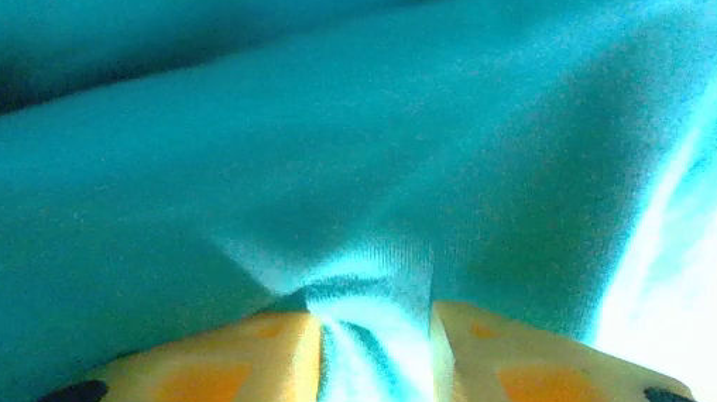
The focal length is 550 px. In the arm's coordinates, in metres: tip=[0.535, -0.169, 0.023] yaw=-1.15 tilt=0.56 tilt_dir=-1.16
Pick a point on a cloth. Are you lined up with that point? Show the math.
Cloth: at (347, 55)
Spot straight below the gripper: (372, 327)
Gap right in the image: about -0.002 m
Gap up in the image: about 0.048 m
Image right, in the arm's axes = (cos(yaw), sin(yaw)) = (cos(-1.15), sin(-1.15)) = (0.408, -0.913)
Image up, in the arm's axes = (-sin(yaw), cos(yaw)) = (0.913, 0.408)
Move = gap right * image right + gap up * image up = -0.002 * (0.408, -0.913) + 0.048 * (0.913, 0.408) = (0.043, 0.021) m
Goal = tip + move = (0.535, -0.169) + (0.043, 0.021) = (0.578, -0.148) m
Distance to move = sqrt(0.043^2 + 0.021^2) = 0.048 m
Lined up (within 0.02 m)? 0.048 >= 0.02, so no
